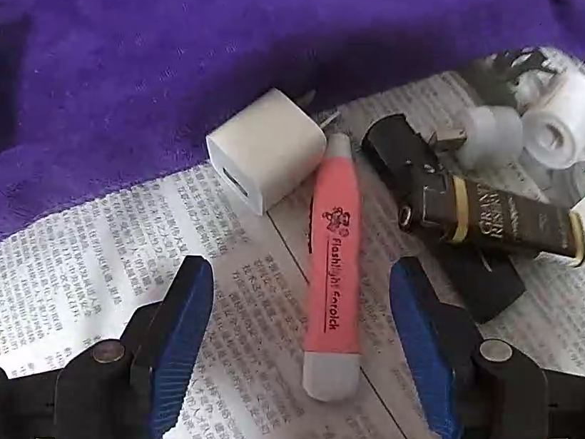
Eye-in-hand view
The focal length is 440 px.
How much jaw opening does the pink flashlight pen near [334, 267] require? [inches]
0.6 inches
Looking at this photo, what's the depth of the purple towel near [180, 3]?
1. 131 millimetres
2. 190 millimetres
2
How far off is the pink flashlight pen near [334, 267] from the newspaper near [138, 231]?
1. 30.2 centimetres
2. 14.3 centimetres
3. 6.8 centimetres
3
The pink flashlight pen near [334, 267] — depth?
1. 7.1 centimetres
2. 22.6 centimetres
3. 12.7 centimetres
3
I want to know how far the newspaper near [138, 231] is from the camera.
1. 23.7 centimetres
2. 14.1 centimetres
2
